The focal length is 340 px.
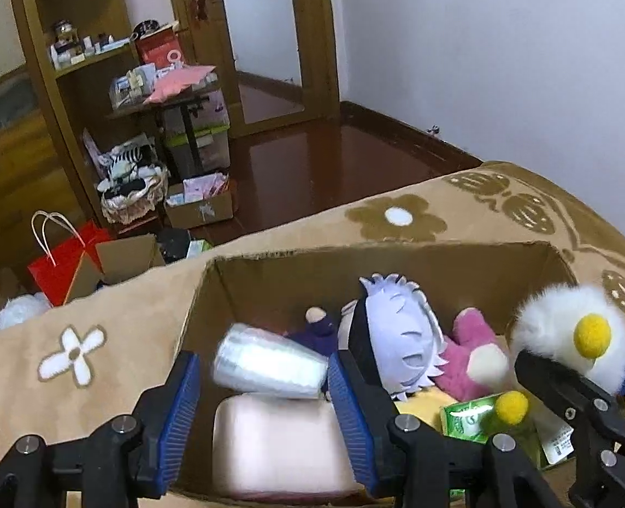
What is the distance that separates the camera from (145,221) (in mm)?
1074

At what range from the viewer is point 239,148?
1.795 meters

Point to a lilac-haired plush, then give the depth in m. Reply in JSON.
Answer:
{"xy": [400, 336], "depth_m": 0.192}

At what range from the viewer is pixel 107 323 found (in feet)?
0.994

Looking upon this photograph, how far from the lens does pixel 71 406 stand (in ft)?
0.747

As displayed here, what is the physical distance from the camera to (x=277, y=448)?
13.0 centimetres

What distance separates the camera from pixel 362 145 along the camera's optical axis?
1.775 meters

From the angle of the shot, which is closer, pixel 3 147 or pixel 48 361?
pixel 48 361

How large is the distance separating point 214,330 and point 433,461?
16.4 cm

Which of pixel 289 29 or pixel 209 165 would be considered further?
pixel 289 29

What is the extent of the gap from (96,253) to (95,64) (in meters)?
0.829

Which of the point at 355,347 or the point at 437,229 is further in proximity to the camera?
the point at 437,229

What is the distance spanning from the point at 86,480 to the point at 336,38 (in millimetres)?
2235

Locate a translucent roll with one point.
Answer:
(269,369)

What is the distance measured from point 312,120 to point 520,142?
1337 millimetres

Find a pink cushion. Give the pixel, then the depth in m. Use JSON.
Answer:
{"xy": [281, 446], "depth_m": 0.131}

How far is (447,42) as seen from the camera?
47.70 inches

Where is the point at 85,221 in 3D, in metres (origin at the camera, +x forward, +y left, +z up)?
(1.109, 0.886, 0.142)

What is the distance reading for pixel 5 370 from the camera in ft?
0.810

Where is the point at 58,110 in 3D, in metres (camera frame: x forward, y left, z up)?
(0.802, 0.809, 0.498)
